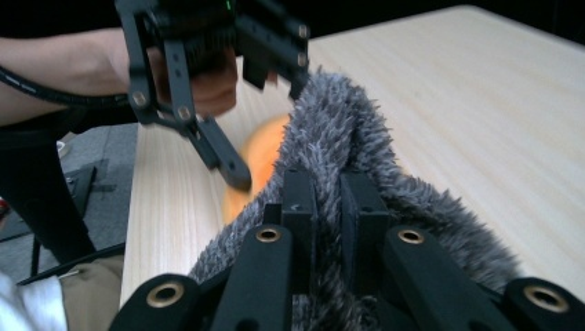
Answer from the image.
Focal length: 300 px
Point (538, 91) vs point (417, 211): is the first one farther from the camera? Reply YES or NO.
YES
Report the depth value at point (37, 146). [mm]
About 356 mm from the camera.
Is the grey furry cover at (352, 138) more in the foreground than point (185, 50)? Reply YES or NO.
YES
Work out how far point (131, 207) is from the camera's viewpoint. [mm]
284 mm or so.
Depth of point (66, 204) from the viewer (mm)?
Its depth is about 434 mm.
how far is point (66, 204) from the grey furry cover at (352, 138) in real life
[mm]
It's about 480 mm.
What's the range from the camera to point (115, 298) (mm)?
About 300 mm from the camera.
